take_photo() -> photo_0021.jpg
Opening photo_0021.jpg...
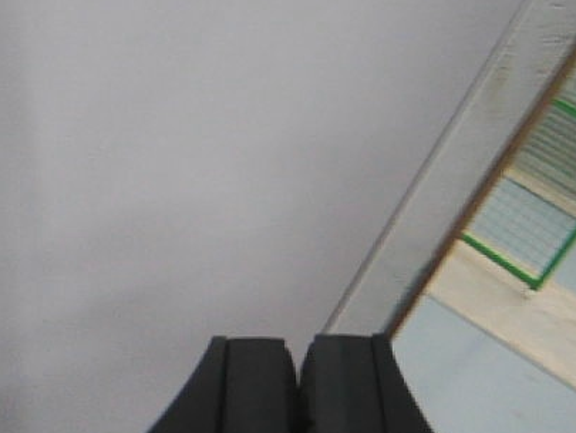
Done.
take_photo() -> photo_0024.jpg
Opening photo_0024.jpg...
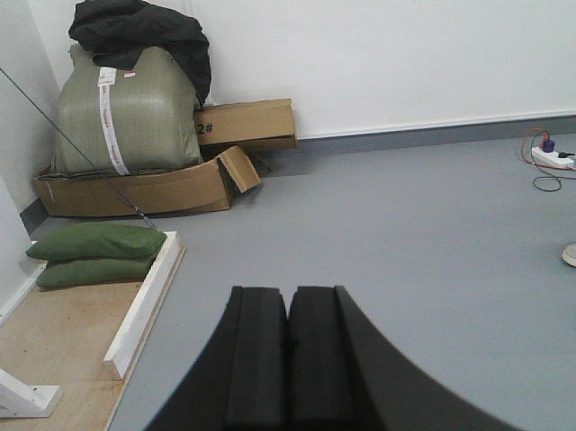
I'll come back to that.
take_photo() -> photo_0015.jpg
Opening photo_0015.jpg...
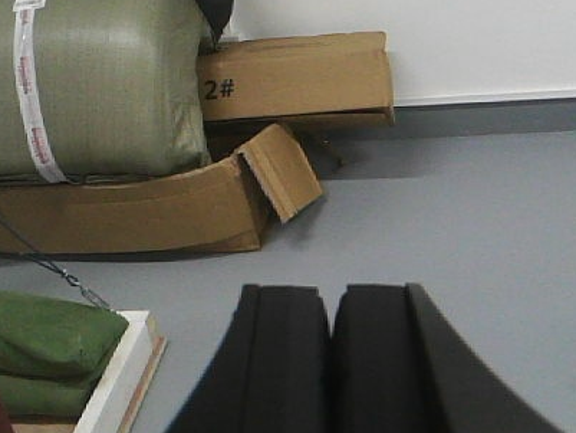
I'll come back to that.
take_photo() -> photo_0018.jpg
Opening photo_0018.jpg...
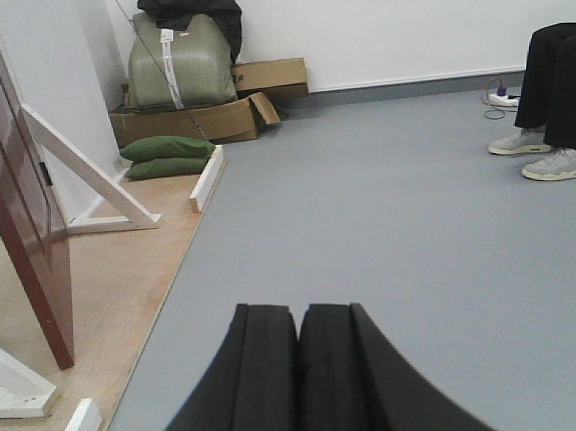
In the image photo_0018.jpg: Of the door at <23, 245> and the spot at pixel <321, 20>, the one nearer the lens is the door at <23, 245>.
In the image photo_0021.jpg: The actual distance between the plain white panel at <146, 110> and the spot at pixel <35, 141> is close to 5 cm.
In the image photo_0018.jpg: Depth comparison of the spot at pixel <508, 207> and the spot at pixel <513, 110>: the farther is the spot at pixel <513, 110>.
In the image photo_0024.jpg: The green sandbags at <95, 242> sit 160 cm from the camera.
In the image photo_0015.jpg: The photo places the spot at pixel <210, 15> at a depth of 179 cm.
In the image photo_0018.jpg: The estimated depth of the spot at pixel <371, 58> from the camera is 330 cm.
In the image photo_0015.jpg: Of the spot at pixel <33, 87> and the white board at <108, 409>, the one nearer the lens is the white board at <108, 409>.
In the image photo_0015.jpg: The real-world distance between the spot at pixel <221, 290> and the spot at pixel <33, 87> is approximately 61 cm.
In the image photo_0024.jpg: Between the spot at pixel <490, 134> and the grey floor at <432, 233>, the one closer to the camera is the grey floor at <432, 233>.
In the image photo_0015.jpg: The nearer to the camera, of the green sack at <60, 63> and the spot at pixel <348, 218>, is the green sack at <60, 63>.
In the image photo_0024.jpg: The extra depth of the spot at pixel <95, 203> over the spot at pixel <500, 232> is 40 cm.
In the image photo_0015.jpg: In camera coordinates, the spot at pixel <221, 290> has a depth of 165 cm.
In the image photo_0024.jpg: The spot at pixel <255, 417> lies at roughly 8 cm from the camera.
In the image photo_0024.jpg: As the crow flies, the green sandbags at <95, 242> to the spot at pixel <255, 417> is 167 cm.
